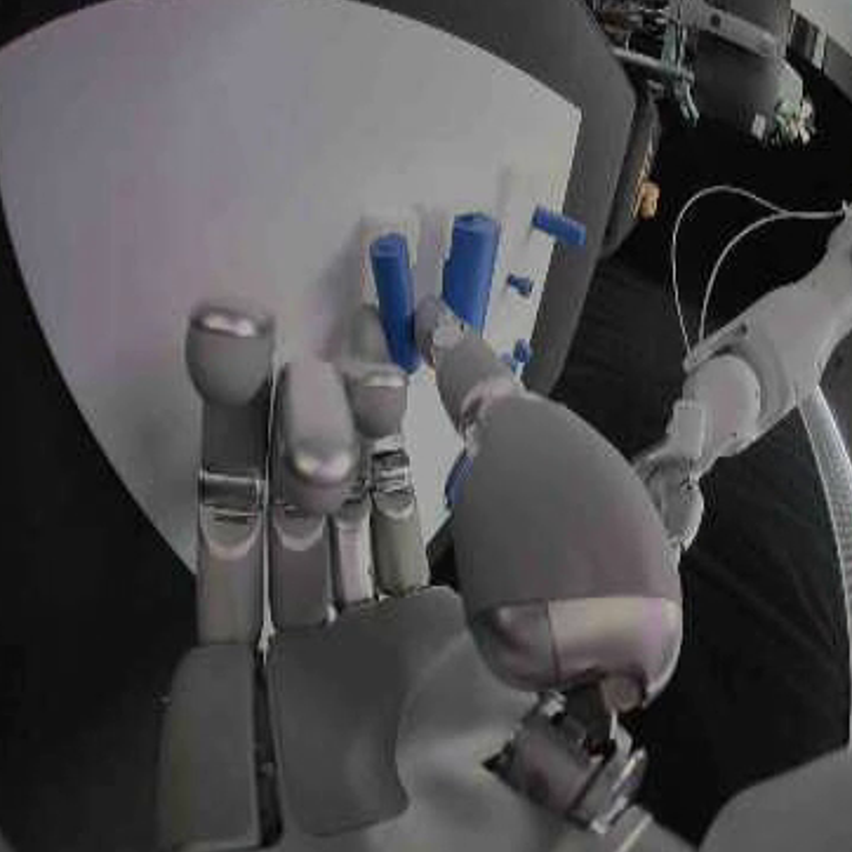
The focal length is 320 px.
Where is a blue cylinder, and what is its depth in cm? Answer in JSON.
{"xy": [469, 274], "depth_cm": 14.6}
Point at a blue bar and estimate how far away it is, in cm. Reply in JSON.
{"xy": [558, 227], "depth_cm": 21.6}
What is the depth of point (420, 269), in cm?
16.0
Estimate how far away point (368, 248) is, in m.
0.13
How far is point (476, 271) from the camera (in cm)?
14.6
